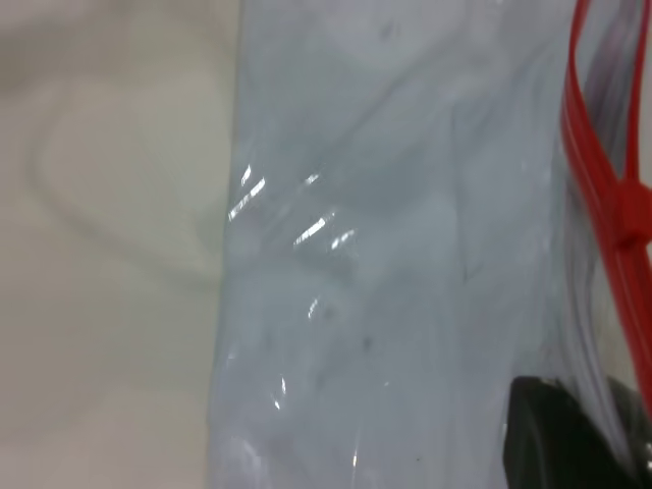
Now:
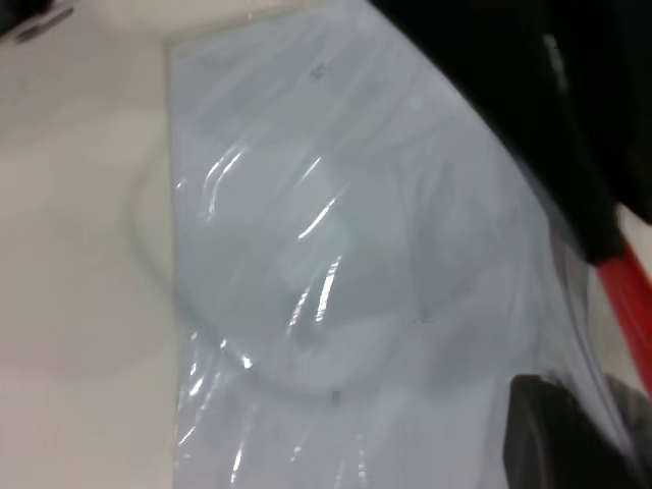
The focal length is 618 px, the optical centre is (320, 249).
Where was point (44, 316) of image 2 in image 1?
out of view
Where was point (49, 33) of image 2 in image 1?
out of view
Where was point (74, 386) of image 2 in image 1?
[26, 453]
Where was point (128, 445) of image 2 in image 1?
out of view
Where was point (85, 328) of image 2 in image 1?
[32, 392]
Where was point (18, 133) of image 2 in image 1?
out of view
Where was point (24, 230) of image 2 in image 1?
out of view
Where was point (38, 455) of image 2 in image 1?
out of view
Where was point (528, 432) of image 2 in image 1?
on the gripper
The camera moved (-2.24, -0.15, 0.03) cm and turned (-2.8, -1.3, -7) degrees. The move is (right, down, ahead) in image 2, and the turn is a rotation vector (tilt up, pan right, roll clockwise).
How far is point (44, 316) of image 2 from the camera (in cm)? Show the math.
Same point in image 1: out of view, so can't triangulate
Estimated depth ≈ 30.6 cm
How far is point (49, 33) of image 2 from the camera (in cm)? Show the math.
Same point in image 1: out of view, so can't triangulate
Estimated depth ≈ 38.4 cm
